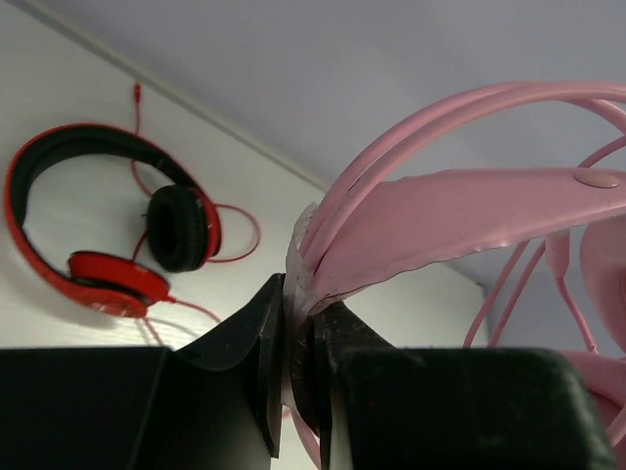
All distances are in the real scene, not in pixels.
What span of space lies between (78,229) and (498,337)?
2.773ft

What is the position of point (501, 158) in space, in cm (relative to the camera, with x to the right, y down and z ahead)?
(26.6, -11.8, 54.6)

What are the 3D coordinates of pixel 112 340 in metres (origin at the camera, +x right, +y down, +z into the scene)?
(-0.192, 0.094, 0.359)

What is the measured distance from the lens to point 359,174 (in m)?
0.123

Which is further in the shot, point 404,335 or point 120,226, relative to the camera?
point 404,335

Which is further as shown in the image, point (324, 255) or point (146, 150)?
point (146, 150)

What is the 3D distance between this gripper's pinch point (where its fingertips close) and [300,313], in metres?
0.043

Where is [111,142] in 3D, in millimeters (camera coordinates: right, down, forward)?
(-204, -98, 380)

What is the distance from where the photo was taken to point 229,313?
17.76 inches

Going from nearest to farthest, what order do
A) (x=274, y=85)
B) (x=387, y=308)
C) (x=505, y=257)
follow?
(x=274, y=85) → (x=387, y=308) → (x=505, y=257)

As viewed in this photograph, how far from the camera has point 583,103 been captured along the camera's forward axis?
12.9cm

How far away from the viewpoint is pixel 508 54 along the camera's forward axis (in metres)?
0.402

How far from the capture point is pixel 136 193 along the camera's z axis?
41.5cm

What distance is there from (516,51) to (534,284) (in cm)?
63.6

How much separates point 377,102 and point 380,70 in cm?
4.6

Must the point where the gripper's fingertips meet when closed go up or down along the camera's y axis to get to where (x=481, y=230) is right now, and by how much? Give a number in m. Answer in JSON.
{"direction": "up", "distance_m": 0.019}

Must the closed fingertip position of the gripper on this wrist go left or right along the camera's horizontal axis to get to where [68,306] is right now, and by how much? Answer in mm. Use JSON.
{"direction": "left", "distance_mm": 217}

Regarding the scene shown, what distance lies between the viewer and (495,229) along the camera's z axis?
10.7 cm

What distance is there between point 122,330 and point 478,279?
31.36 inches

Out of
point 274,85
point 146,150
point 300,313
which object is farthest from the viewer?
point 274,85

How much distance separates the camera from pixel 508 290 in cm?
91.6

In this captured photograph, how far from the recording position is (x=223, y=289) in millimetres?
454

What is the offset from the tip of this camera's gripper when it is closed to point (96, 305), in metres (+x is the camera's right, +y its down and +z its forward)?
(-0.177, 0.037, 0.167)

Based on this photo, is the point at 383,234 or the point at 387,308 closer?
the point at 383,234

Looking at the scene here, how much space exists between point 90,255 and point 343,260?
10.60 inches

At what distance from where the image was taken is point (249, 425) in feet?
0.231

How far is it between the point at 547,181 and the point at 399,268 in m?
0.056
